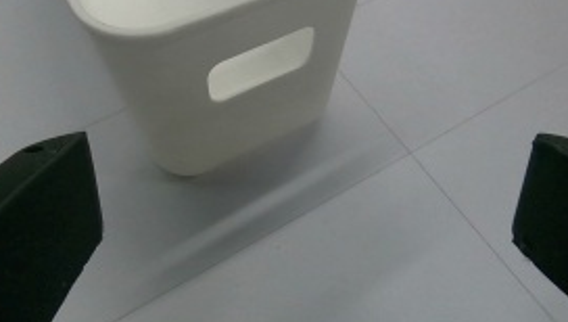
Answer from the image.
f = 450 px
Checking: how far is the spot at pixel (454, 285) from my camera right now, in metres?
About 0.184 m
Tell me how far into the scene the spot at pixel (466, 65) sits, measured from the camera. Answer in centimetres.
About 24.4 cm
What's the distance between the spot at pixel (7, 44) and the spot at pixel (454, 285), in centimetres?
About 25.3 cm
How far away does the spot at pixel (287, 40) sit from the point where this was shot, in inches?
About 9.5 in
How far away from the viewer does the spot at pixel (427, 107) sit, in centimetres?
About 23.0 cm
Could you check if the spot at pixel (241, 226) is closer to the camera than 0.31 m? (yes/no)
Yes
